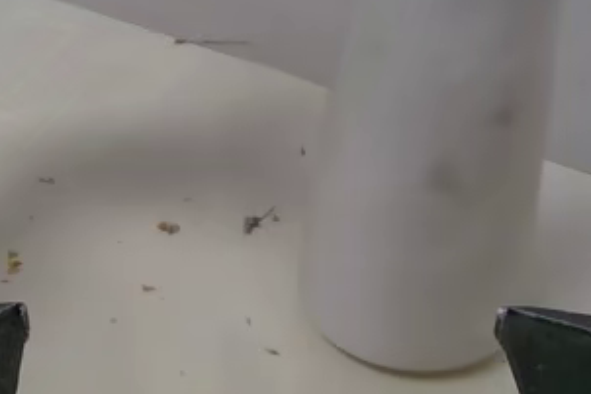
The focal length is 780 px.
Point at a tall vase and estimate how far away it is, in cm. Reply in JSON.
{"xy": [431, 136], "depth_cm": 21.5}
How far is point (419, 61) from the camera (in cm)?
20.5
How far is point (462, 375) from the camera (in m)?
0.272
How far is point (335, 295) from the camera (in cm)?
25.7
